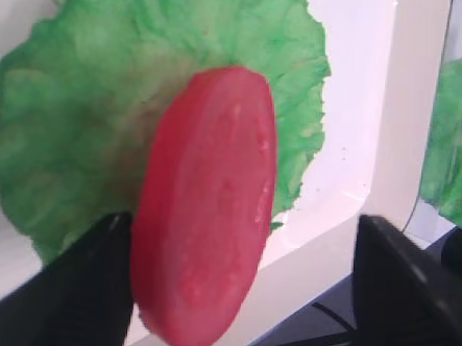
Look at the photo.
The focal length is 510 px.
Test item: indicate whether the red tomato slice is located left or right of the gripper.
Answer: Left, I think.
